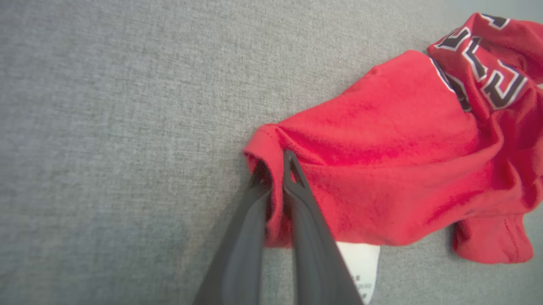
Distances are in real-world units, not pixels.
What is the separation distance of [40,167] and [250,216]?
75 millimetres

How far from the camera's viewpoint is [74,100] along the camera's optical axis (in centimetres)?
7.6

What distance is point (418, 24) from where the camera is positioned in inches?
7.90

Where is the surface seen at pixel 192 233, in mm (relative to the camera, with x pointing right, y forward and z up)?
(-31, 81, -35)

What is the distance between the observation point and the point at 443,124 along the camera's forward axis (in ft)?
0.441

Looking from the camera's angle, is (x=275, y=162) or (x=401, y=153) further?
(x=401, y=153)

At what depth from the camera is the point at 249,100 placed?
0.339 feet

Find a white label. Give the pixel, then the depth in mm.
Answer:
(360,263), 100 mm

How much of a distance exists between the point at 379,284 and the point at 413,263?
3.0cm

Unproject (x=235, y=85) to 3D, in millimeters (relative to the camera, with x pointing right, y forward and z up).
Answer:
(-18, 103, 30)

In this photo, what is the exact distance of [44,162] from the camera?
0.069 m

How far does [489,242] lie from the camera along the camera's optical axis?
0.126 metres

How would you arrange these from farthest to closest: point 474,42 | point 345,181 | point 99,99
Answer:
1. point 474,42
2. point 345,181
3. point 99,99

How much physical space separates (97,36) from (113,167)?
0.058 meters

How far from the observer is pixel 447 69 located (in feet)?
0.537

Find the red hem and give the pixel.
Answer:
(278, 195)

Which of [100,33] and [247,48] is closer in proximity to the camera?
[100,33]

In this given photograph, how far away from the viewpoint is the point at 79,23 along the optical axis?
83 millimetres

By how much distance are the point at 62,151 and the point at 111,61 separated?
0.132 ft
